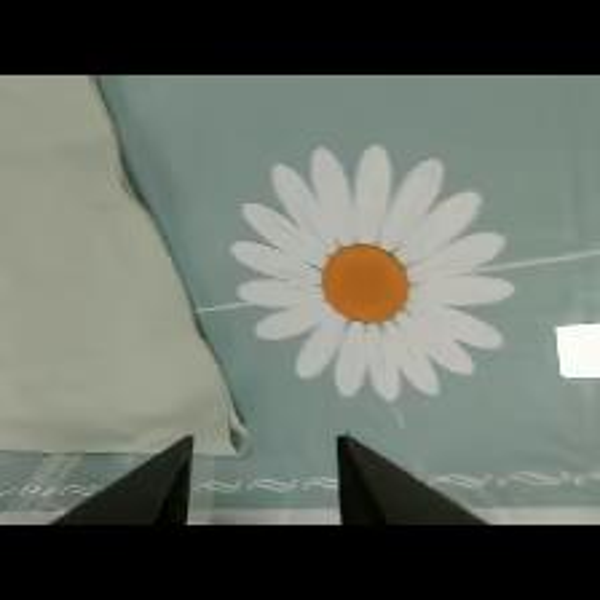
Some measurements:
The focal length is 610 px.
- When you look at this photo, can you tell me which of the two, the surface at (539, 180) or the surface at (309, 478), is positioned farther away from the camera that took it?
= surface at (309, 478)
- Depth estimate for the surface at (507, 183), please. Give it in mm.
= 244
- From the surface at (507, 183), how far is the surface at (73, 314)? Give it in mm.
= 229
